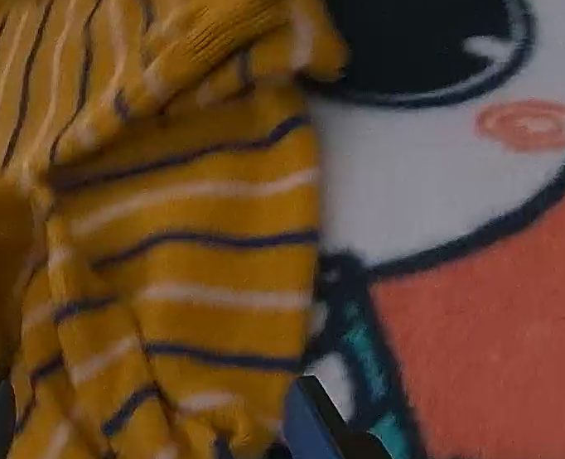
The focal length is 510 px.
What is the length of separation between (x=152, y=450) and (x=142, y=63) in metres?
0.14

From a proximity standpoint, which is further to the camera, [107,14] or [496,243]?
[107,14]

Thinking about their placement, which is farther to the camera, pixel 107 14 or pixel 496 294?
pixel 107 14

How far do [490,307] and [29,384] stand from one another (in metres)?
0.16

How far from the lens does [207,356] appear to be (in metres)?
0.15

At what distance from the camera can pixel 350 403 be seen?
14.3 cm

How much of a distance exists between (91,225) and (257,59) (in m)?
0.09

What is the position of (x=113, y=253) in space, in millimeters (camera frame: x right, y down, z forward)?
(-60, 8, 175)

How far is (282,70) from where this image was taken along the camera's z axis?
170 mm

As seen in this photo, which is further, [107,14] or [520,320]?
[107,14]

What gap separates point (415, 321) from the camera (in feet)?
0.47

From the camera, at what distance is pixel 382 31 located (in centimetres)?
18.1

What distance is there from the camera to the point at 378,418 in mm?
138

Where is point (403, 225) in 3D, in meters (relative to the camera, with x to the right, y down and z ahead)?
(0.038, -0.001, 0.155)

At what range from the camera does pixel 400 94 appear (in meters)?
0.17

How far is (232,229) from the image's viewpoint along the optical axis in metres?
0.17

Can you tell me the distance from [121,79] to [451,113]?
0.397 ft

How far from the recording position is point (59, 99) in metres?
0.20

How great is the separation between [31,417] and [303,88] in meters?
0.15

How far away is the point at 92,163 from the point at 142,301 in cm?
6.3

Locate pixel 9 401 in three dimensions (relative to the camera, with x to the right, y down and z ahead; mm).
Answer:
(-56, 37, 93)
